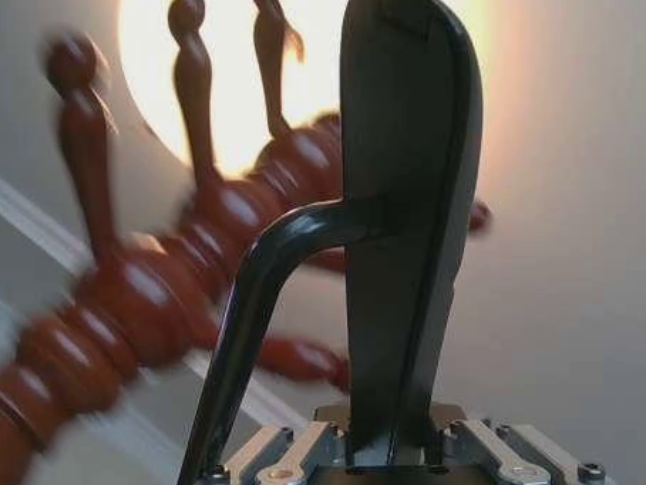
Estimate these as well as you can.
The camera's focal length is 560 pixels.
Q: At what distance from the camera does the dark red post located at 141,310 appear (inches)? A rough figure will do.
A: 13
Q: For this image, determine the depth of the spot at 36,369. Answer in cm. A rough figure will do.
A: 30
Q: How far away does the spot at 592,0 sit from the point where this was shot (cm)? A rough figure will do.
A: 95
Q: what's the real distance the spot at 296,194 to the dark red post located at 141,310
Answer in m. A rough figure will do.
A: 0.15
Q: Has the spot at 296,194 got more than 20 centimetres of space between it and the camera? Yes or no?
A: Yes
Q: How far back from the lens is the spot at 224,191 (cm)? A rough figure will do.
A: 38
